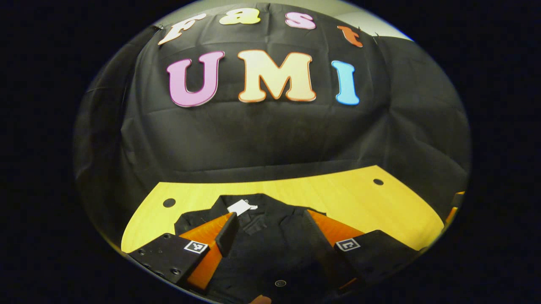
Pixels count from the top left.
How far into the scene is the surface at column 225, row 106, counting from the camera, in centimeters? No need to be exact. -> 51 cm
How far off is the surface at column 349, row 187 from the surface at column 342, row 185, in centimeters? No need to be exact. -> 3 cm
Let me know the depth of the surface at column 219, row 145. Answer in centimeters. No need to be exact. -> 57 cm
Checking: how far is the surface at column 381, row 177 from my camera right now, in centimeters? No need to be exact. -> 46 cm
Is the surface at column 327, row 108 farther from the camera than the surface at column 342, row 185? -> yes
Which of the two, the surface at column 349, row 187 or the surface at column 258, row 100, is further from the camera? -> the surface at column 258, row 100
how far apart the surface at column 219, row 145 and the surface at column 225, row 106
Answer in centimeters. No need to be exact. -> 20 cm
